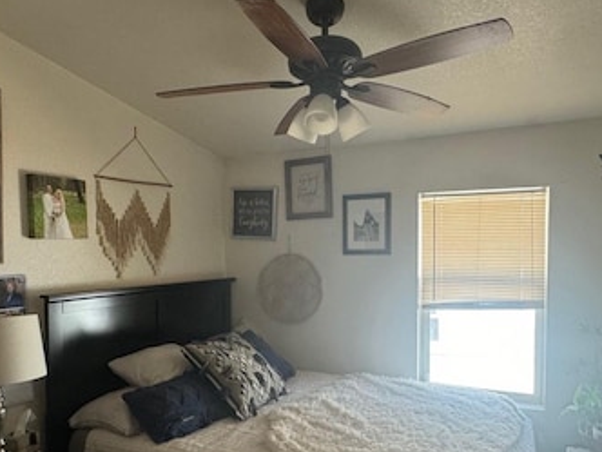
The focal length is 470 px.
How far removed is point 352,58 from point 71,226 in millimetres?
1702

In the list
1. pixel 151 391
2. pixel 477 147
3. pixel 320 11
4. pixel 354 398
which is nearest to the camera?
pixel 320 11

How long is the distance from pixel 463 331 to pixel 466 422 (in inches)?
41.0

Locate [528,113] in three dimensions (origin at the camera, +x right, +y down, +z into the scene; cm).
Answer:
(135, -65, 291)

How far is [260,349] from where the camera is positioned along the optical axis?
10.3 feet

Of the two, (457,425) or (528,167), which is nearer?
(457,425)

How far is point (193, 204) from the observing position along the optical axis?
3.49 metres

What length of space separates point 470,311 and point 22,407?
9.08 feet

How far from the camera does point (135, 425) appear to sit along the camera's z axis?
215 cm

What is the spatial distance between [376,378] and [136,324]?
1580mm

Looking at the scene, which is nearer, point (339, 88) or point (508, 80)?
point (339, 88)

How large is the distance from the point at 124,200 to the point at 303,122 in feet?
4.88

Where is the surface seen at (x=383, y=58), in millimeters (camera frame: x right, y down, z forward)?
(279, -563, 1685)

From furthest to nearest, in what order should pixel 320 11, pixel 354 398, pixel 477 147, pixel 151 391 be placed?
1. pixel 477 147
2. pixel 354 398
3. pixel 151 391
4. pixel 320 11

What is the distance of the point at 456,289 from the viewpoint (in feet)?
10.7

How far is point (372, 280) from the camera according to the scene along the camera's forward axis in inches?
134

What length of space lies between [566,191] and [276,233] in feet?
6.56

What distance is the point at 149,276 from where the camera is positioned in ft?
9.94

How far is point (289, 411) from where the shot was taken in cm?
239

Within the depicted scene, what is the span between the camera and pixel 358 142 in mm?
3457

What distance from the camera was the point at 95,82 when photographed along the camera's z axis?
264 centimetres

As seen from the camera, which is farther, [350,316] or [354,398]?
[350,316]

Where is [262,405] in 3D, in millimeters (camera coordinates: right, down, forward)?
(-224, 1016, 2515)
